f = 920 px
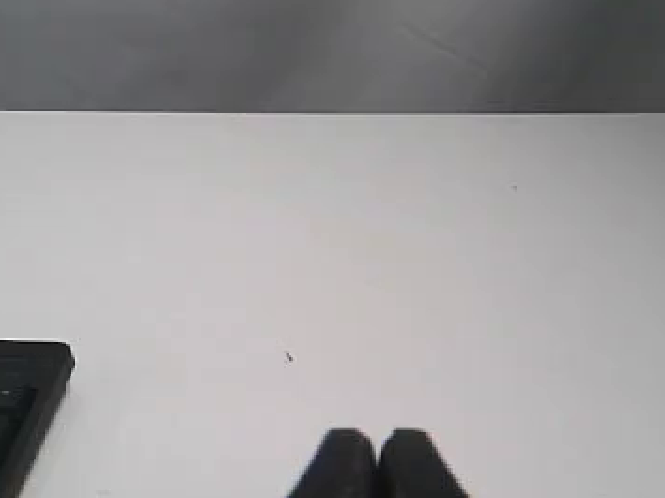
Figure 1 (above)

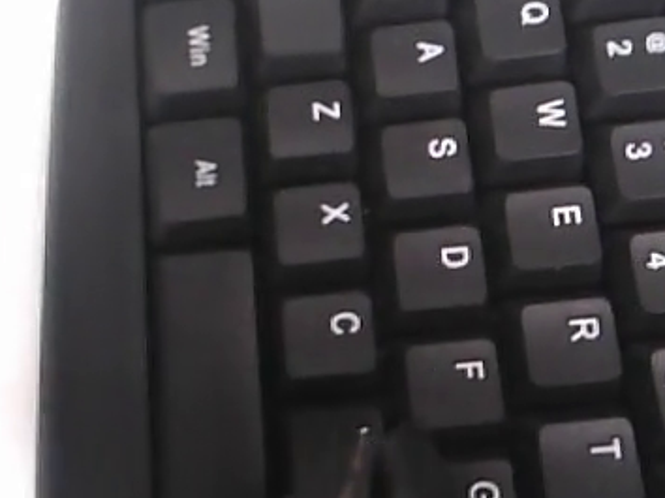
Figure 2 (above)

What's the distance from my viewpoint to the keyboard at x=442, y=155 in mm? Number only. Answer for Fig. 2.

156

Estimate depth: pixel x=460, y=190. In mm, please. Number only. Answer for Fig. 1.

558

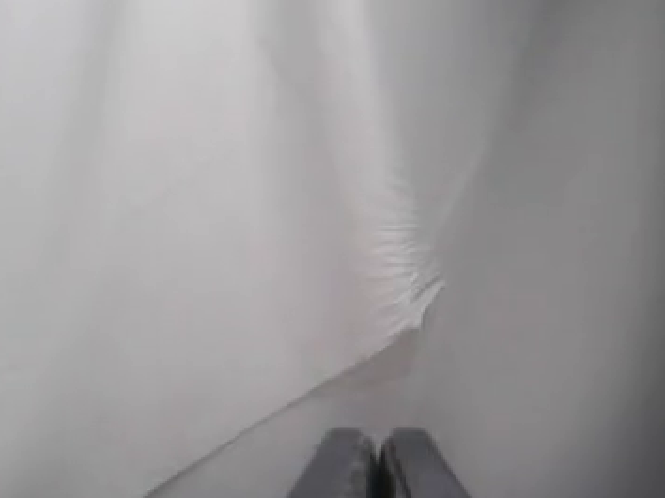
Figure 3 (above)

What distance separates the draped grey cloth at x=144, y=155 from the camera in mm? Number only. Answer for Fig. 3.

832

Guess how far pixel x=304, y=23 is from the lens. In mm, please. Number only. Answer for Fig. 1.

841

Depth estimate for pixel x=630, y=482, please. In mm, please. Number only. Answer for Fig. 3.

857

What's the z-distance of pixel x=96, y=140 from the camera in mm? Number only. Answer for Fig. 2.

167

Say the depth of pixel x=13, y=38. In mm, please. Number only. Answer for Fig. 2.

189

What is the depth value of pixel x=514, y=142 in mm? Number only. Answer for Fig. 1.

622

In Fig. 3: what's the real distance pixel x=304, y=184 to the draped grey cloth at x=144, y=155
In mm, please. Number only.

146

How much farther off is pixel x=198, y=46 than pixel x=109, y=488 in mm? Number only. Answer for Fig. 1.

508

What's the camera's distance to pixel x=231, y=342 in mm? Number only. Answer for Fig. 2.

150

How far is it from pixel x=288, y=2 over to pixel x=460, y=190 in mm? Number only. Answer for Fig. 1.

351

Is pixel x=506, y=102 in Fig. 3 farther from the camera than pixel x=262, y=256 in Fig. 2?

yes

